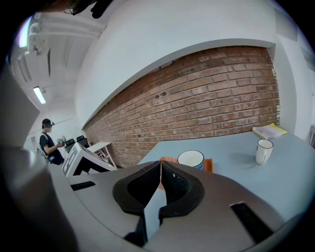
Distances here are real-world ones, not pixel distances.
range the spot at pixel (177, 99) to the spot at pixel (183, 85) - 0.127 m.
the spot at pixel (195, 118) camera range - 0.556 m.
true distance the spot at pixel (153, 135) to the spot at pixel (202, 175) - 0.732 m.
3D dist the spot at pixel (116, 77) to the spot at pixel (228, 130) - 1.124 m.
shallower of the spot at pixel (177, 99) and the spot at pixel (202, 175) - The spot at pixel (202, 175).
